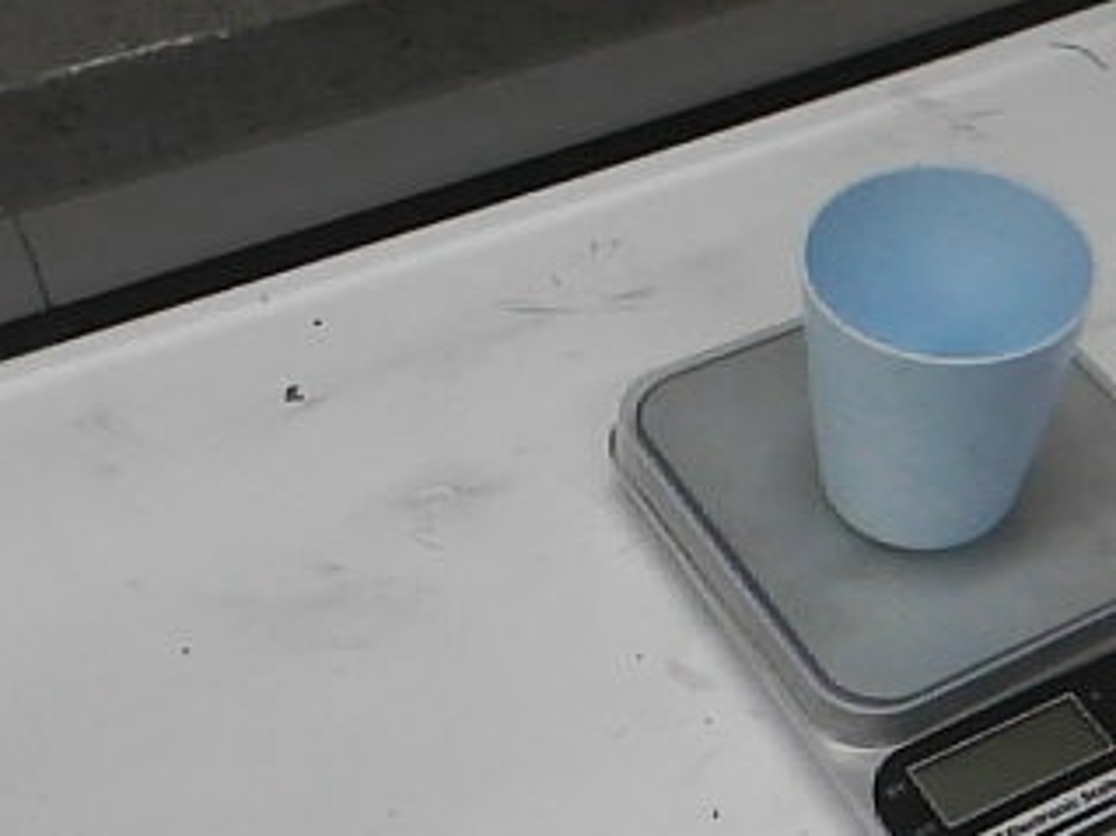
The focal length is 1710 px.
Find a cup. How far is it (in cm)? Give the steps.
Location: (946, 281)
Opposite edges: (949, 169), (949, 547)
Size in pixels = 547 − 169 = 378 px
Physical size ≈ 10.0 cm
Distance from the camera = focal length × physical size ÷ size in pixels = 1710 × 10.0 ÷ 378 = 45.2 cm
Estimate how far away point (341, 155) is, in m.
0.595
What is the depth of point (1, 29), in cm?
52.5
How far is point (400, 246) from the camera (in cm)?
61.7
